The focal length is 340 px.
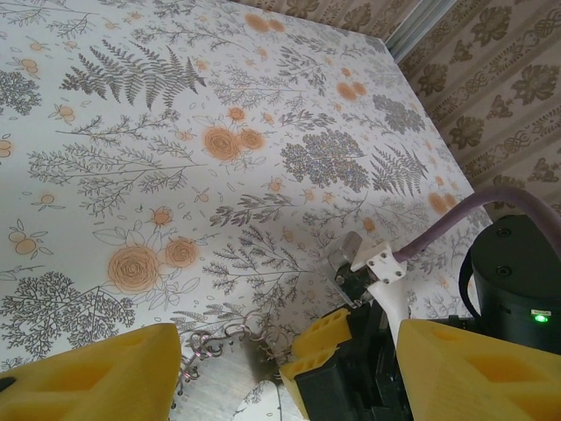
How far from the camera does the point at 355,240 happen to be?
236 millimetres

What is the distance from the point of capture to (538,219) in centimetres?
13.7

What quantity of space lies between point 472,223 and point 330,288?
0.35 m

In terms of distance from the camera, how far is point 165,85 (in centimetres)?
39.0

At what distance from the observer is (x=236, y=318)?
1.006 ft

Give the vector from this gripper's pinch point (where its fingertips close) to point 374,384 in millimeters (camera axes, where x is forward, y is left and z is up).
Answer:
(126, -57, -78)

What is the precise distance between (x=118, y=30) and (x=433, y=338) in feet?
1.50

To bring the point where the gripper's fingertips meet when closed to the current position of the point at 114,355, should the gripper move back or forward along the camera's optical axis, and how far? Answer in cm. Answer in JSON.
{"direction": "back", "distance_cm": 2.1}

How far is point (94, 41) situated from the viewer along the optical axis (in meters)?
0.37

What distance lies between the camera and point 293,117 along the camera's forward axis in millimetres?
476

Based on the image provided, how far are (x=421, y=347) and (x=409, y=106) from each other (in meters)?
0.67

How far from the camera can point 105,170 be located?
31.0 cm

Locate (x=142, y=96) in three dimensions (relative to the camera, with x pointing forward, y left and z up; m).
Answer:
(0.368, 0.153, 0.124)

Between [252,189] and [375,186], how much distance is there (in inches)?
8.01

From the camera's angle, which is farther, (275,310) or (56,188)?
(275,310)

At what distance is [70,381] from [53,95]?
0.34 m

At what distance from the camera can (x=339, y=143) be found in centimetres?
50.0

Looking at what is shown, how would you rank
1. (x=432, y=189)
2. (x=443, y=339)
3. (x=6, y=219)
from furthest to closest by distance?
(x=432, y=189), (x=6, y=219), (x=443, y=339)

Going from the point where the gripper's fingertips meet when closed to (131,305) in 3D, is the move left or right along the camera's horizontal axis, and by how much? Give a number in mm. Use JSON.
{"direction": "left", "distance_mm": 122}

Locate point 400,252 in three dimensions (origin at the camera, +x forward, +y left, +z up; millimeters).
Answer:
(198, -68, -24)

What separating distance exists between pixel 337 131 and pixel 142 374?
0.48 meters

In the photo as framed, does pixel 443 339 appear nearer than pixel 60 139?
Yes

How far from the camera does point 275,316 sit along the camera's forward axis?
12.86 inches

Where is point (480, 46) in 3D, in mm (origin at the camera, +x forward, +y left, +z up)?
(650, -380, 318)

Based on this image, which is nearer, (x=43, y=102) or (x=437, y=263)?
(x=43, y=102)

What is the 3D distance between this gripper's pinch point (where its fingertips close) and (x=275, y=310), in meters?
0.24

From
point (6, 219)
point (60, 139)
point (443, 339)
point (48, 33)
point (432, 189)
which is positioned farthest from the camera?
point (432, 189)
